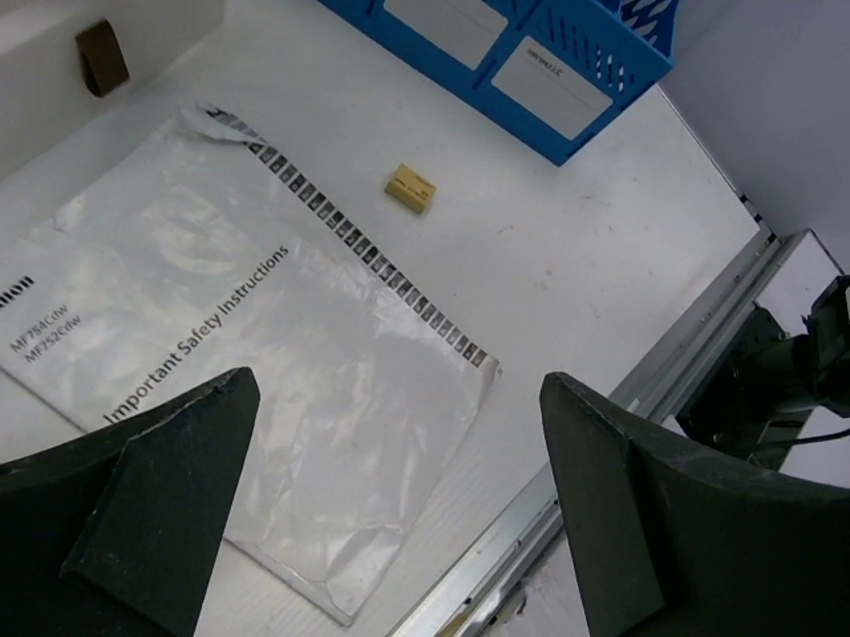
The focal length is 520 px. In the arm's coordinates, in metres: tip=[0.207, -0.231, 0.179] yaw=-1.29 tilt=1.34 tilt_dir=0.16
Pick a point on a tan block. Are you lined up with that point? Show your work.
Tan block: at (409, 187)
Spot straight below the gripper: (270, 463)
Gap right in the picture ≈ 0.073 m
Gap up in the picture ≈ 0.200 m
Picture right, in the arm's axes = (cos(yaw), sin(yaw)) = (cos(-1.29), sin(-1.29)) = (0.277, -0.961)
Picture up, in the arm's axes = (-sin(yaw), cos(yaw)) = (0.961, 0.277)
Move = gap right * picture right + gap up * picture up = 0.073 * (0.277, -0.961) + 0.200 * (0.961, 0.277) = (0.212, -0.015) m
New position = tip + move = (0.207, -0.231) + (0.212, -0.015) = (0.419, -0.246) m
Distance to move = sqrt(0.212^2 + (-0.015)^2) = 0.213 m
Lined up (within 0.02 m)? 0.213 >= 0.02, so no
